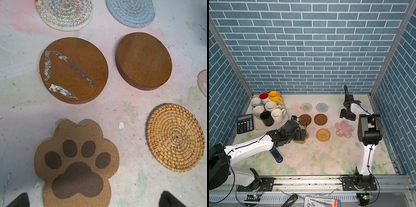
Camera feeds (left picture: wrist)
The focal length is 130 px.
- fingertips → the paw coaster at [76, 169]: 0.095 metres
